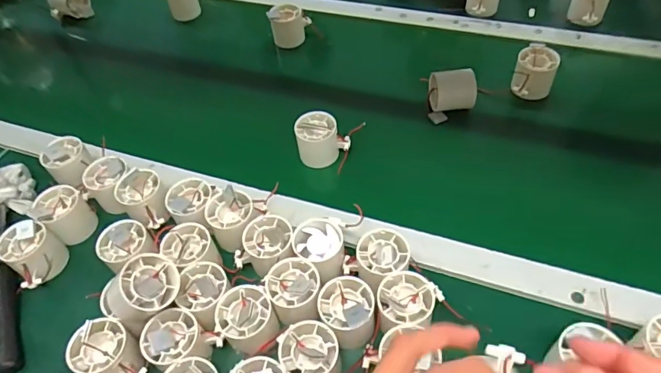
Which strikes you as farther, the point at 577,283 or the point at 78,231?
the point at 78,231

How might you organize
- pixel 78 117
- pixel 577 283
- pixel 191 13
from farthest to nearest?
pixel 78 117
pixel 191 13
pixel 577 283

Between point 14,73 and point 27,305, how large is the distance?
1.177 metres

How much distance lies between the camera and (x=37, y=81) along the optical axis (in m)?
1.467

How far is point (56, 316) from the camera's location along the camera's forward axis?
0.530 meters

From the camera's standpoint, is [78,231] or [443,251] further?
[78,231]

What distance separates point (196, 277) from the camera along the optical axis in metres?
0.481

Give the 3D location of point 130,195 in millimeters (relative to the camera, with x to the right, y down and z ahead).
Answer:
(-241, 11, 563)

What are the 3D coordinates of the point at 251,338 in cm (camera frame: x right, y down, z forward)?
(-7.8, 15.0, 46.2)

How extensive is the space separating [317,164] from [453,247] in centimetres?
20.7

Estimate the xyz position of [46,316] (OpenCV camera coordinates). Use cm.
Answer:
(-32.0, 14.6, 52.7)

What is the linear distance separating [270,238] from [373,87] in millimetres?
564

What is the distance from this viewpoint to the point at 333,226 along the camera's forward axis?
0.509 metres

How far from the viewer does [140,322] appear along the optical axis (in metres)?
0.452

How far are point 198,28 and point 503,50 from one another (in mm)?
572

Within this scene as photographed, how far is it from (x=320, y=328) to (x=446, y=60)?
65.5 centimetres

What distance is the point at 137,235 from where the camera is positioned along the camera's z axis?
20.35 inches

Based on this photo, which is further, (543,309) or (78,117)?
(78,117)

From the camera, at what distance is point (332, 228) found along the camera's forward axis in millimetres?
509

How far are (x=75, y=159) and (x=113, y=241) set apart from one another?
16.0 centimetres

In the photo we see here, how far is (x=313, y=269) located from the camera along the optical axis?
1.549 ft

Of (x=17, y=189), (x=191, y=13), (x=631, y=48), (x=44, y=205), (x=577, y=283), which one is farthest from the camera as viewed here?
(x=191, y=13)

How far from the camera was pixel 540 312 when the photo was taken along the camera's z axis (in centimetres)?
47.7
